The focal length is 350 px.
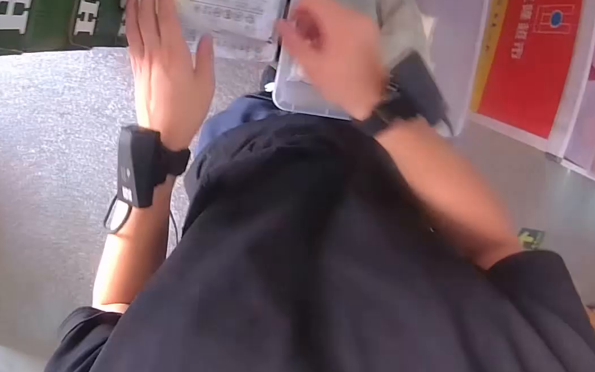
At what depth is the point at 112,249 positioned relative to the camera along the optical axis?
1.116ft

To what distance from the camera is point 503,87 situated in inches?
47.92

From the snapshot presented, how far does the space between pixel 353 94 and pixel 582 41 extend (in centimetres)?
104.7

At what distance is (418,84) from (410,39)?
7.78 inches

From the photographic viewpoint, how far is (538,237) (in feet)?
6.587

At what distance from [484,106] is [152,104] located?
54.24 inches

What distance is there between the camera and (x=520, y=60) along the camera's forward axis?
3.675 feet

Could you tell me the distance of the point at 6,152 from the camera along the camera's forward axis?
1418 mm

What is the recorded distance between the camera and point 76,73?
132.5 centimetres

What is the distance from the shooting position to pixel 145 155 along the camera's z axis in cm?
26.9

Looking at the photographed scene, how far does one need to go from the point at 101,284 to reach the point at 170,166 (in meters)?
0.173

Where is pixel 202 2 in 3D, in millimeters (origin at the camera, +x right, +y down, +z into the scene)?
(-108, -203, 342)

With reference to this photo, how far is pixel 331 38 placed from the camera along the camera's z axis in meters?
0.307

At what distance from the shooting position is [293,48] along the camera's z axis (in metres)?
0.328

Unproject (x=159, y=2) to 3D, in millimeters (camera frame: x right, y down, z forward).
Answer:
(-136, -174, 286)

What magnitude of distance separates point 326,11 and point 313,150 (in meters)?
0.168

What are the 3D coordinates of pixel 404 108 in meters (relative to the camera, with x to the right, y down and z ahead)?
(0.097, -0.068, 0.301)
